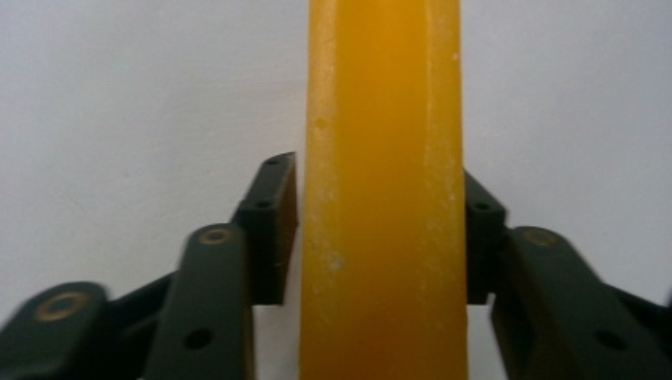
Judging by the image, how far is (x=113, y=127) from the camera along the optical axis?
13.0cm

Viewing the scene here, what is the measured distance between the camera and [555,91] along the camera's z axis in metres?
0.143

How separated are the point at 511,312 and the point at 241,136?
0.105m

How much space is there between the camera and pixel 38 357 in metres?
0.049

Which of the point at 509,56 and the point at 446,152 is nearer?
the point at 446,152

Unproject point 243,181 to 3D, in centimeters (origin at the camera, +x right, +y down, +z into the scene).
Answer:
(-3.5, -0.3, 13.0)

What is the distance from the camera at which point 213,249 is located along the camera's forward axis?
0.235 feet

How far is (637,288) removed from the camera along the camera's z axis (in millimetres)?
135

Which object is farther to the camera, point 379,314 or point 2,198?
point 2,198

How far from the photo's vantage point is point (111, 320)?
6.2cm

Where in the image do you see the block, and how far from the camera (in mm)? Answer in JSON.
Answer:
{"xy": [384, 197], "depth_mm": 71}

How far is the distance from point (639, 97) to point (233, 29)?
0.562 ft

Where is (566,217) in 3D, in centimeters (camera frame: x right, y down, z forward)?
(9.2, 1.1, 13.7)

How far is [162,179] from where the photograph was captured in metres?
0.128

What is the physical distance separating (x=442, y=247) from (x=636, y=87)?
5.52 inches

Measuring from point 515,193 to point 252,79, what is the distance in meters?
0.114

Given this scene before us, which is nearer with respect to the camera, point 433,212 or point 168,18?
point 433,212

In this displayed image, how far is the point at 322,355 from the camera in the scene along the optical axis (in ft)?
0.225
